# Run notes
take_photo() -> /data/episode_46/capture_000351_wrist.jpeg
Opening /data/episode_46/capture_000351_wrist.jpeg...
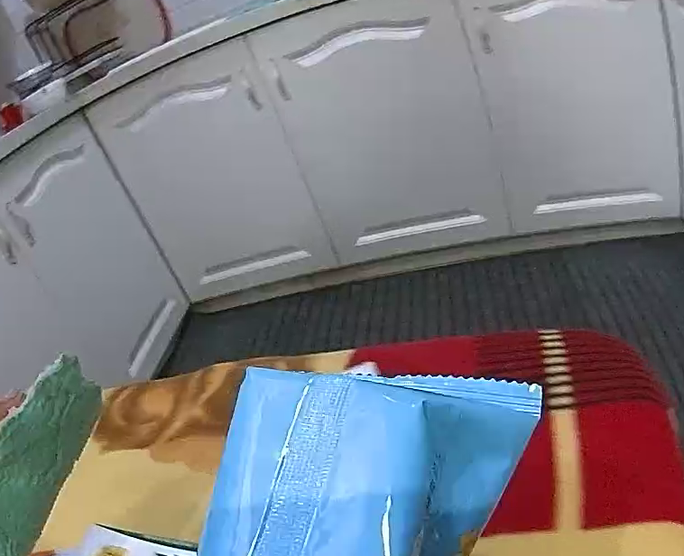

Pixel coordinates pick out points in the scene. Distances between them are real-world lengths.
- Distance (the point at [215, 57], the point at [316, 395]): 124.4 cm
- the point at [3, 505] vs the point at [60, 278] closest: the point at [3, 505]
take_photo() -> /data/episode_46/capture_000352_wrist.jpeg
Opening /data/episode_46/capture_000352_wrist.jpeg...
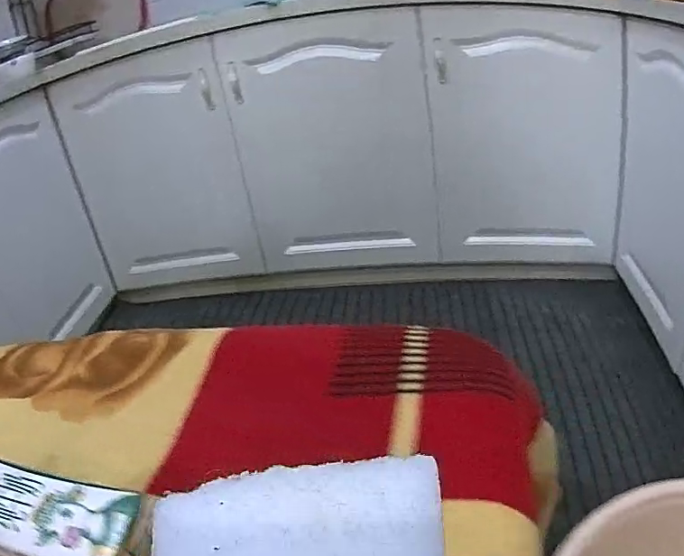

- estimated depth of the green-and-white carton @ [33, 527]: 19.7 cm
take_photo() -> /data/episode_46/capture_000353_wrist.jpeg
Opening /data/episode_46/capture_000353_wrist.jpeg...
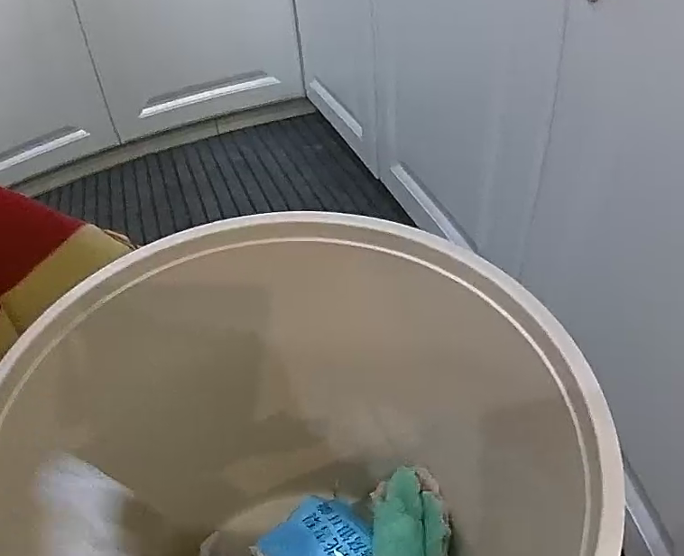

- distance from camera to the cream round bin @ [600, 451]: 17.7 cm
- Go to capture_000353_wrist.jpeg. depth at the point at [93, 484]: 26.4 cm
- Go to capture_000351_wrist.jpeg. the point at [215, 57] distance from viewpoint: 120.1 cm
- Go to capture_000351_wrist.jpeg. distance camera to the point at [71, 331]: 107.4 cm
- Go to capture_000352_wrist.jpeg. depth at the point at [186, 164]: 135.5 cm
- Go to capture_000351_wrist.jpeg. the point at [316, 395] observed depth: 11.7 cm
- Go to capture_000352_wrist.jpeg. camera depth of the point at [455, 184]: 132.6 cm
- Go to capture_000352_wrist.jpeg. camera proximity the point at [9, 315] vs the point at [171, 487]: the point at [171, 487]
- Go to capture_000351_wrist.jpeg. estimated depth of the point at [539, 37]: 110.0 cm
